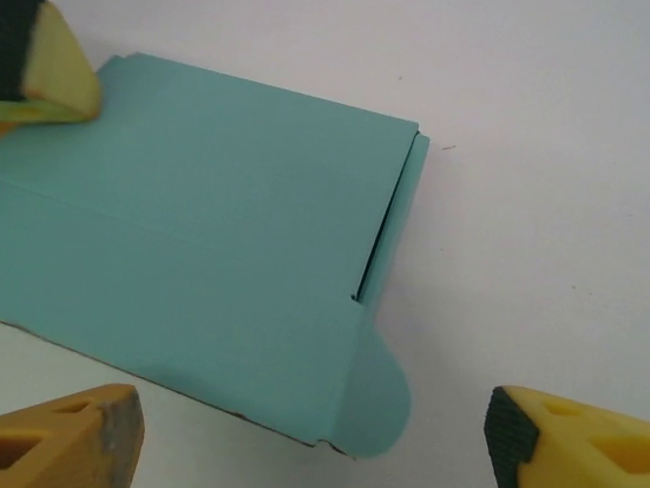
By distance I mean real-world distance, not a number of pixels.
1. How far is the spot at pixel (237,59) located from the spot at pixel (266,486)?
Somewhere around 23.3 centimeters.
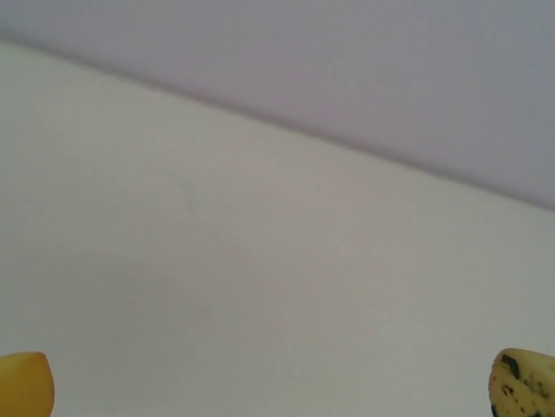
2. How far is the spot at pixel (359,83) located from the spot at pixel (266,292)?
Somewhere around 24.3 centimeters.
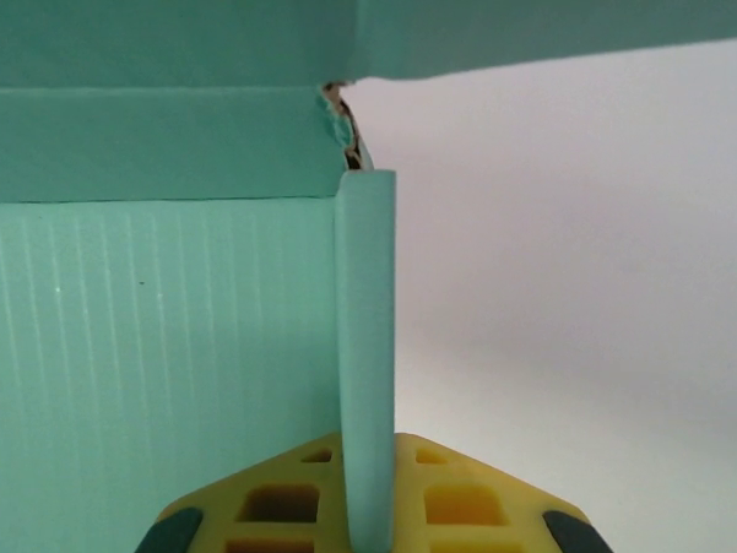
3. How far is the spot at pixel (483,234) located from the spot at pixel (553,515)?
Somewhere around 25.0 centimeters.
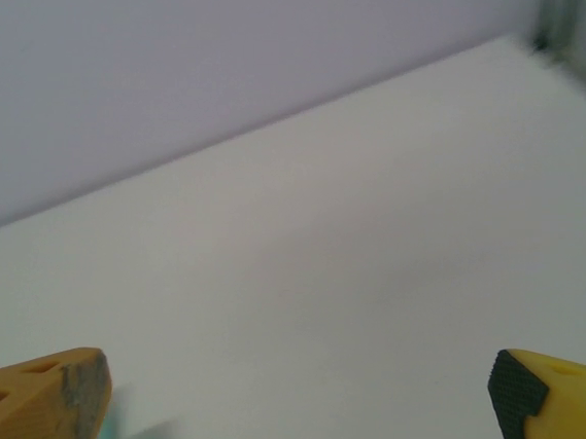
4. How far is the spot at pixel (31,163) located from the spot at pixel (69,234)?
Somewhere around 10.2 centimeters.
